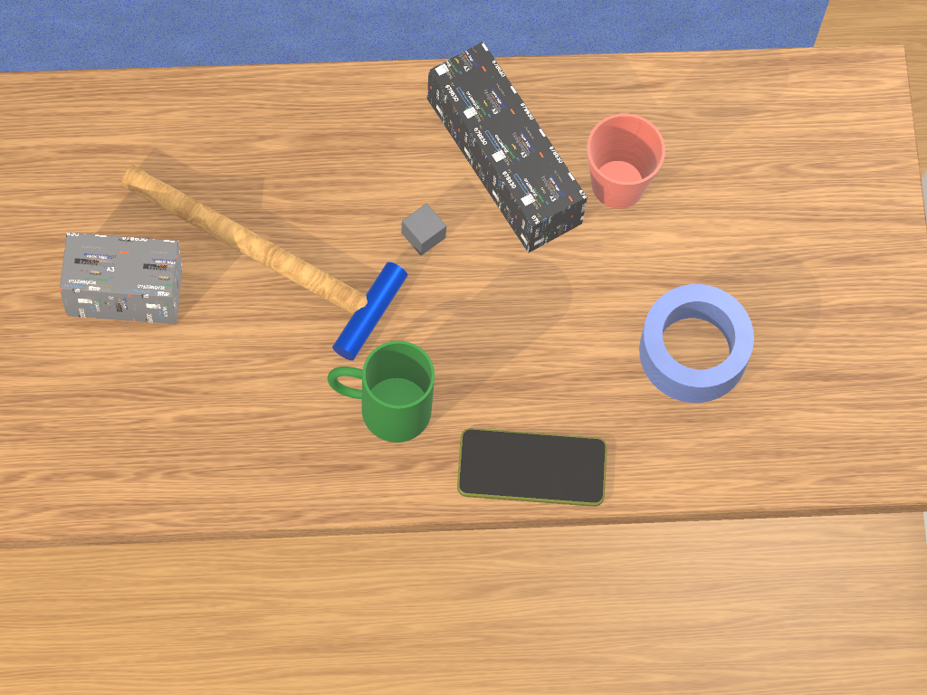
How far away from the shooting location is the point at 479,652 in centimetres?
347.7

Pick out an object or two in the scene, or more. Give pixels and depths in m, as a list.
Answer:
- cup [624, 158]: 3.049 m
- box [506, 147]: 2.980 m

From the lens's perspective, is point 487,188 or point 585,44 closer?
point 487,188

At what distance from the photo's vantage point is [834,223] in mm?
3042

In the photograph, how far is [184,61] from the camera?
3665 millimetres

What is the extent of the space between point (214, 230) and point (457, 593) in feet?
2.349

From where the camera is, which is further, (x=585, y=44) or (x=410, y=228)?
(x=585, y=44)

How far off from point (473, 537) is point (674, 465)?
0.636m

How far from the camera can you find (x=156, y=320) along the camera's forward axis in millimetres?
2964

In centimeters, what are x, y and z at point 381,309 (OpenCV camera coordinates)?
(-8.6, -3.9, 296.4)

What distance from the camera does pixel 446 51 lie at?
3.679 metres

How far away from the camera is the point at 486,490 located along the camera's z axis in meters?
2.911

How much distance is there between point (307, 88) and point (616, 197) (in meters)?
0.361

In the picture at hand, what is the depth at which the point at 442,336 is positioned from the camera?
297.8cm

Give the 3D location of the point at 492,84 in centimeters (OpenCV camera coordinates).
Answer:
(3.1, -27.9, 300.6)

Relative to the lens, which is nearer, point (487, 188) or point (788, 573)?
point (487, 188)

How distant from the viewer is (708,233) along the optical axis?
3032 millimetres

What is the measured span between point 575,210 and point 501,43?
73.6 cm
